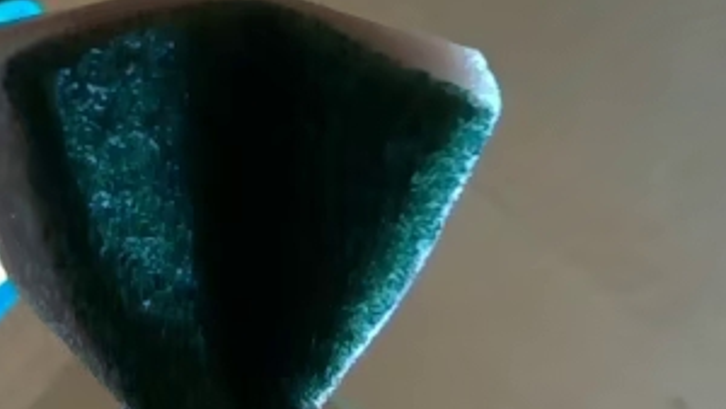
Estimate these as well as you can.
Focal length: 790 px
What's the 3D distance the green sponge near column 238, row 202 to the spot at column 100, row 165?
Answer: 1.4 cm
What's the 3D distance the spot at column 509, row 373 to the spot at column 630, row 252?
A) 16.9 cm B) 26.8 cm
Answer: B
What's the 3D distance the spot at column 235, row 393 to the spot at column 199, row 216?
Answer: 1.7 cm
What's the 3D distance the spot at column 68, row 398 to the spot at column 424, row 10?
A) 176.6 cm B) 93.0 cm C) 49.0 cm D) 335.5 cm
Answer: B
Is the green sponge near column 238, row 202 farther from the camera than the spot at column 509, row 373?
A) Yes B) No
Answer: B
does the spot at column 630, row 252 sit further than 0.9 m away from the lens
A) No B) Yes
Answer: A
